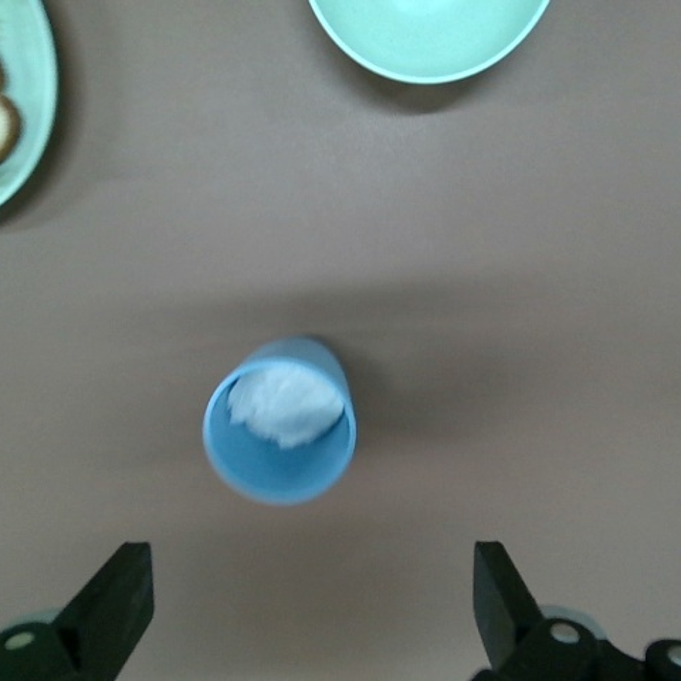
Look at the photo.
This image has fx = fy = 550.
The gripper needs to line up with the cup; what side-to-side move does that take in cm? Round it. Spell it out.
four centimetres left
How far past the fingertips, in the pointing direction, is the cup in cm? Round it. Spell it out.
sixteen centimetres
